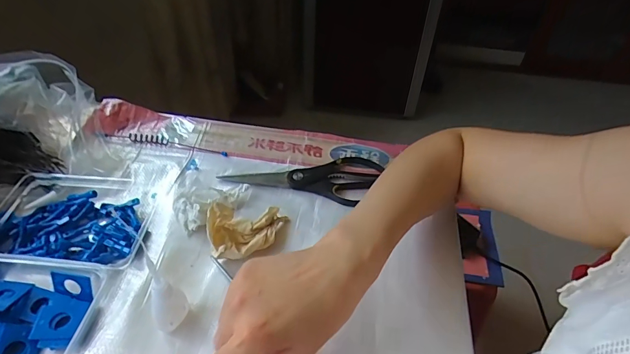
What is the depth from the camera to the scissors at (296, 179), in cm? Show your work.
Edge pixels: (217, 176), (356, 205)
True span across the line of sight ≈ 19.2 cm
Span in the image = √((356 − 217)² + (205 − 176)²) = 142 px
Focal length ≈ 380 px
Distance from the camera = focal length × true span ÷ span in the image = 380 × 19.2 ÷ 142 = 51.4 cm
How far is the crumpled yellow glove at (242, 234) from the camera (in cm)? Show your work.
Edge pixels: (206, 220), (288, 220)
True span across the line of sight ≈ 9.0 cm
Span in the image = 288 − 206 = 82 px
Distance from the camera = focal length × true span ÷ span in the image = 380 × 9.0 ÷ 82 = 41.7 cm
